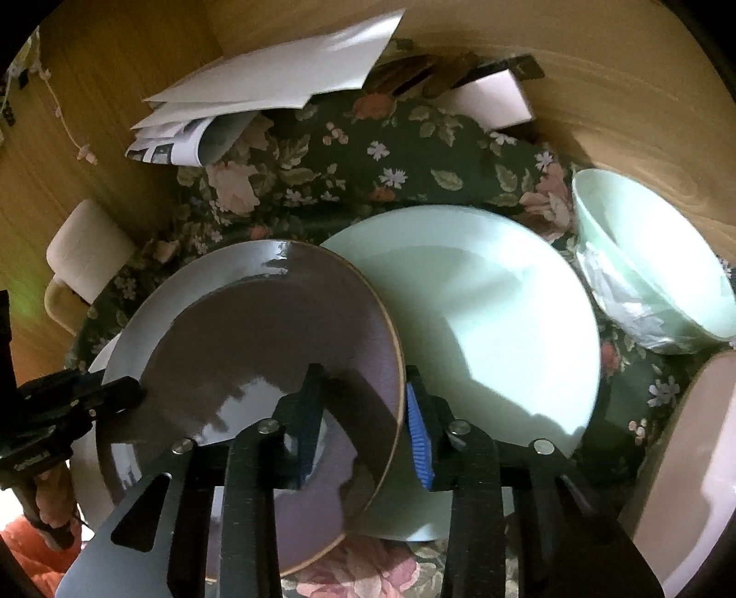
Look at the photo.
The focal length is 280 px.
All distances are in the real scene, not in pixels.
How far do you reckon pixel (x=445, y=130) is from pixel (x=430, y=265)? Reply in plain English.
Answer: Just about 81 mm.
camera to pixel (x=324, y=358) distance pls
Reply in plain English.
Answer: 131 mm.
For this image, determine the depth of pixel (x=396, y=521). Reply in plain English.
Answer: It's about 93 mm away.
How far away from the viewer does pixel (x=327, y=258) sit? Reply in plain English.
Answer: The depth is 156 mm.
how much behind pixel (x=445, y=130) is pixel (x=430, y=265)
Reply in plain English.
Answer: by 43 mm
